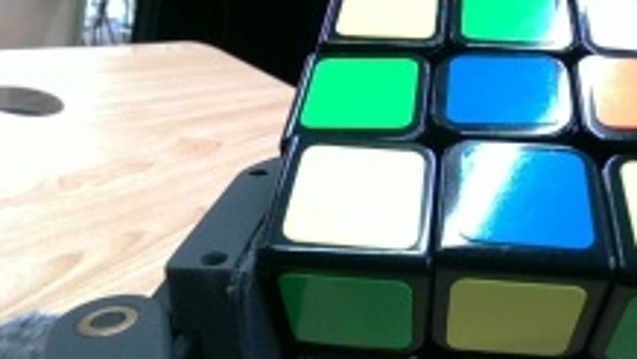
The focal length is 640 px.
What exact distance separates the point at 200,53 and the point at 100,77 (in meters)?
0.140

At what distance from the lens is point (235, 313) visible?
0.075 meters

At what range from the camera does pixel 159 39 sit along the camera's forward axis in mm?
1559

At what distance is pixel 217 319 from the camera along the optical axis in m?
0.076

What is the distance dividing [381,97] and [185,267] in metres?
0.035

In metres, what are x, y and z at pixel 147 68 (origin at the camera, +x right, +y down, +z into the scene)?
(-0.143, -0.095, 0.581)

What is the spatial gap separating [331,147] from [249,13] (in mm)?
1513

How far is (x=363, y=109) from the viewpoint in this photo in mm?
89

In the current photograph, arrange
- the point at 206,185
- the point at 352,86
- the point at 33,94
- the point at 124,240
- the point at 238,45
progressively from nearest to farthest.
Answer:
1. the point at 352,86
2. the point at 124,240
3. the point at 206,185
4. the point at 33,94
5. the point at 238,45

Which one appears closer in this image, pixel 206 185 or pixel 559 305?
pixel 559 305

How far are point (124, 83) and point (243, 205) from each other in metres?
0.480

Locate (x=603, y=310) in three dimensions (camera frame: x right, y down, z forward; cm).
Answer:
(3.4, 1.6, 7.0)

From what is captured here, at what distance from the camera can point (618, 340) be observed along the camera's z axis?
0.241 ft

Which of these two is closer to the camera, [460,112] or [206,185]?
[460,112]

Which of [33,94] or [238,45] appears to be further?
[238,45]

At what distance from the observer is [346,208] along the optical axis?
7.8 centimetres

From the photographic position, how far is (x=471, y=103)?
0.086 metres

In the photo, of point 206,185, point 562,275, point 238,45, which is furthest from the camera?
point 238,45

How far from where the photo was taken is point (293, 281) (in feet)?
0.252

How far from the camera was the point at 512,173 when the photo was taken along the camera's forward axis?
78 mm

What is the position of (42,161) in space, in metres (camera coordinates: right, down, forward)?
(-0.156, -0.010, 0.399)

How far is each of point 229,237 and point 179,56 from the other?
0.579 meters

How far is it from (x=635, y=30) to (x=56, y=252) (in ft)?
0.969
